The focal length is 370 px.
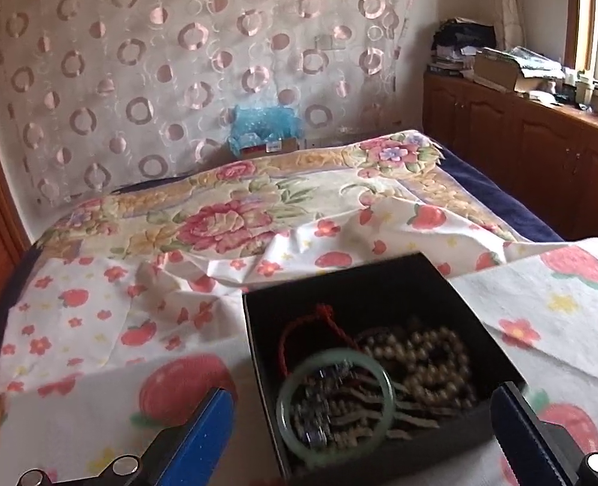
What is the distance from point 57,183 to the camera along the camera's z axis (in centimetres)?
172.8

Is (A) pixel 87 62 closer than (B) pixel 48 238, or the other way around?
(B) pixel 48 238

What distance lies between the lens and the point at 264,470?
18.5cm

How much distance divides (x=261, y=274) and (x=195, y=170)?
1376mm

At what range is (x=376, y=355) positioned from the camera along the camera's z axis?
8.78 inches

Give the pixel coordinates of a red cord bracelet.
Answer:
[304,329]

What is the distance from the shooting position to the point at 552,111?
46.23 inches

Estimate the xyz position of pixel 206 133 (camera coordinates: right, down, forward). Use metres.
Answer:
(-0.509, -0.589, 1.890)

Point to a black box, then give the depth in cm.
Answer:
(394, 467), 15.2 cm

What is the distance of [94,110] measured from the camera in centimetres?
162.5

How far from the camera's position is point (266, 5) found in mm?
1616

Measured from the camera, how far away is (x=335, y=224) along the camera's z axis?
3.059 feet

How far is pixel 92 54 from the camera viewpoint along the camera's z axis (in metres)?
1.476

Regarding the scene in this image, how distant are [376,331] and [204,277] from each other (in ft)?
1.947

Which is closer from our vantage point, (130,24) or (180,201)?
(180,201)

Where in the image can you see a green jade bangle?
(284, 425)

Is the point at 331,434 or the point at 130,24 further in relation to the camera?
the point at 130,24

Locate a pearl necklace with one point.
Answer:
(424, 356)

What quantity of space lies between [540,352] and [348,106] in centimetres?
193.6

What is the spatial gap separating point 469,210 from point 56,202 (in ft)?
6.713

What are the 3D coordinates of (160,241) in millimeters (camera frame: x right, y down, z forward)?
(-389, -12, 981)
